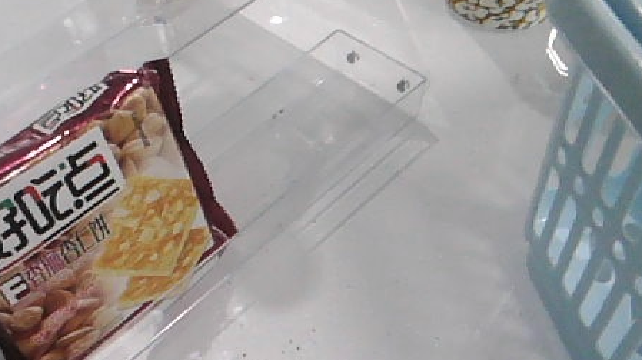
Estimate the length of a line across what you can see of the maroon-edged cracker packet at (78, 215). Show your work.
True size ≈ 11.2 cm
Endpoints: (20, 132), (143, 307)
Size in pixels = √((143 - 20)² + (307 - 132)²) = 214 px
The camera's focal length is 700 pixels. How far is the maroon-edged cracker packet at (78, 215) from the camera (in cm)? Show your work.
Depth = focal length · true size / size in pixels = 700 · 11.2 / 214 = 36.6 cm
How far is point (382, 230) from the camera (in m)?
0.44
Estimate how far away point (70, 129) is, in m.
0.32
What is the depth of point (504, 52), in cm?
52.2
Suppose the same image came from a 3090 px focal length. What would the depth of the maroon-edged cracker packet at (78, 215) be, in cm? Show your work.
Depth = focal length · true size / size in pixels = 3090 · 11.2 / 214 = 161.7 cm
